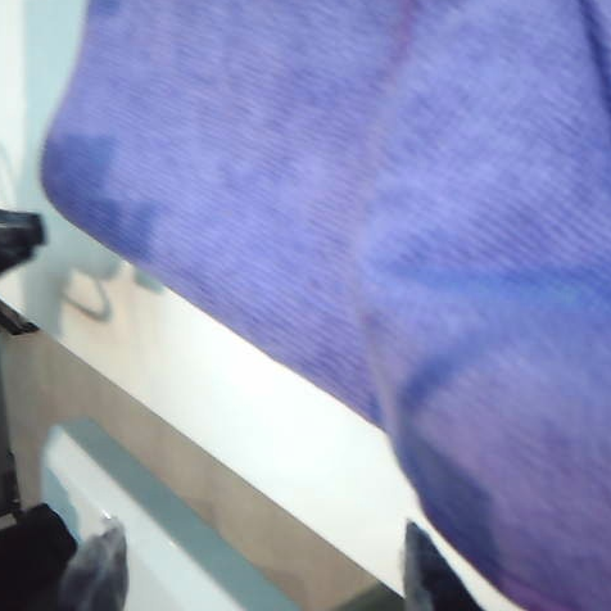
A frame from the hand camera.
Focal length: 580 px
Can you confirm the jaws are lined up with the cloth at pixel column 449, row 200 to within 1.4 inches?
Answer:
No
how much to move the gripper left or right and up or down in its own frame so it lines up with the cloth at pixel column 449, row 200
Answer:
Right: 1.3 inches / up: 1.5 inches
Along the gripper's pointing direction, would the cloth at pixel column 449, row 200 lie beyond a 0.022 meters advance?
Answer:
Yes
